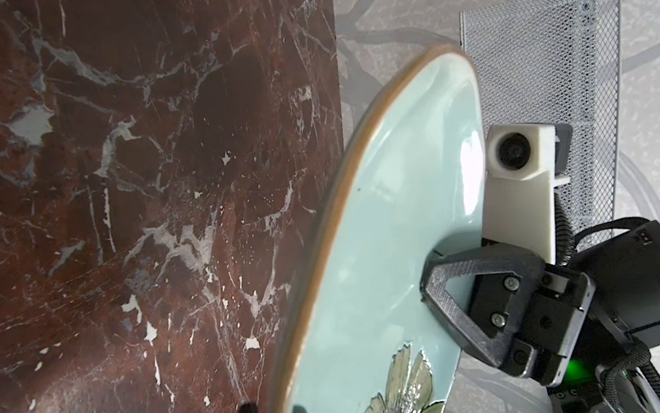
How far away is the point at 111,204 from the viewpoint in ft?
0.615

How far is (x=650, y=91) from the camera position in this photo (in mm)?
619

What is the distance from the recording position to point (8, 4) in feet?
0.464

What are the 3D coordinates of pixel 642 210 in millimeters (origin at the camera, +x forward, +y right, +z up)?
(648, 483, -7)

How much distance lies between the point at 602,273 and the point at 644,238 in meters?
0.031

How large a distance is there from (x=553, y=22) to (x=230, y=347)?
630 millimetres

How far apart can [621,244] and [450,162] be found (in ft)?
0.598

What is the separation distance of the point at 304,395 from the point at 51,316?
0.125 meters

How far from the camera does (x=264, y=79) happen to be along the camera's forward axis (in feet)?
1.233

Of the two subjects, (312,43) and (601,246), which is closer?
(601,246)

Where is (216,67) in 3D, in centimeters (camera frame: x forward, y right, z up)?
(29.3, -9.4, 10.5)

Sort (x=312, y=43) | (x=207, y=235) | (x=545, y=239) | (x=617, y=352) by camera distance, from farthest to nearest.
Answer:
1. (x=312, y=43)
2. (x=617, y=352)
3. (x=207, y=235)
4. (x=545, y=239)

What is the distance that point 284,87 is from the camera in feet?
1.402

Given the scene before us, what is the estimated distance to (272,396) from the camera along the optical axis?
0.079 metres

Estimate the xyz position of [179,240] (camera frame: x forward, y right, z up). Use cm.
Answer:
(23.9, -10.3, -2.2)

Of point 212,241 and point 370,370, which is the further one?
point 212,241

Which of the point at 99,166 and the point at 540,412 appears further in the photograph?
the point at 540,412

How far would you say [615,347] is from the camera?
299mm

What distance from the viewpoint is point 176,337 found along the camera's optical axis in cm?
23.2

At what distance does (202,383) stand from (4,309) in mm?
152

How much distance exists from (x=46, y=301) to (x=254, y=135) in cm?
23.2

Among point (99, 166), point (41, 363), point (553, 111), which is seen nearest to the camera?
point (41, 363)

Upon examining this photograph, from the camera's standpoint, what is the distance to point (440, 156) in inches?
6.50
